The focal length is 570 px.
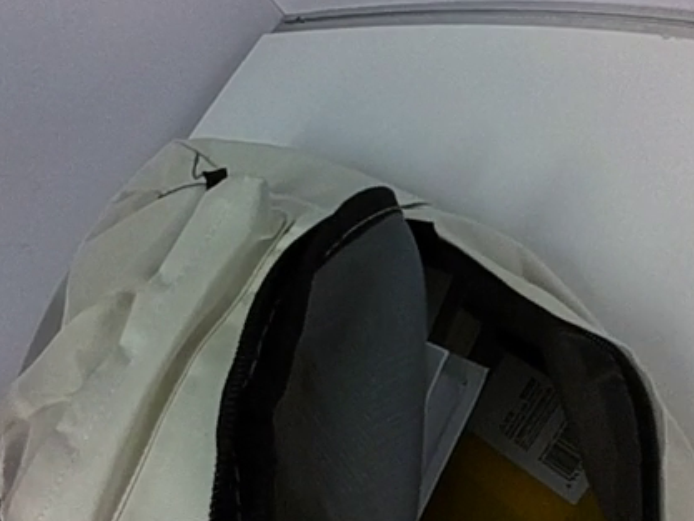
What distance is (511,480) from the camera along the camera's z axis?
239 millimetres

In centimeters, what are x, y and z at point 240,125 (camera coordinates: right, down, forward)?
(-11.0, -13.9, 57.7)

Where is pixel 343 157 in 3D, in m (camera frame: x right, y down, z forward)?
(-0.003, -0.083, 0.456)

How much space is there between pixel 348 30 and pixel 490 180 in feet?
0.91

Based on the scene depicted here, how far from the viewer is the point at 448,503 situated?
0.25 metres

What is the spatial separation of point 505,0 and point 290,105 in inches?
8.82

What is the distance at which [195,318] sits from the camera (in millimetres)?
214

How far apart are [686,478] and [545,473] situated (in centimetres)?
6.5

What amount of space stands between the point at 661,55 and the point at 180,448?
14.50 inches

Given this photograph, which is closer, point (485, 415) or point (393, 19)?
point (485, 415)

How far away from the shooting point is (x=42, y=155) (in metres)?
0.54

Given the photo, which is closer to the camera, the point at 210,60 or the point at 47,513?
the point at 47,513

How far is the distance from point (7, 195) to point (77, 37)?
0.590 ft

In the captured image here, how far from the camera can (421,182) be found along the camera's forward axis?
39.4cm

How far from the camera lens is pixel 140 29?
0.58m

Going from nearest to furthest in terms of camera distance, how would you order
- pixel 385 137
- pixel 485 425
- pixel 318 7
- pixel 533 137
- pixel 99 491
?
pixel 99 491 < pixel 485 425 < pixel 533 137 < pixel 385 137 < pixel 318 7

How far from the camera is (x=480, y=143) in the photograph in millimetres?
381

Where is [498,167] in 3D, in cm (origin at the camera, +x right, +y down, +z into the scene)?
(9.8, -6.2, 36.3)

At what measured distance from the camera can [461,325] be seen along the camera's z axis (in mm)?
267

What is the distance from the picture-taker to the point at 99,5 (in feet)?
1.78

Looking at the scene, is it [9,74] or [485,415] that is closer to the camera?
[485,415]

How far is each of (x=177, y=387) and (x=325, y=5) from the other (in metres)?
0.55

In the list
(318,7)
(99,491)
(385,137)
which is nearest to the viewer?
(99,491)
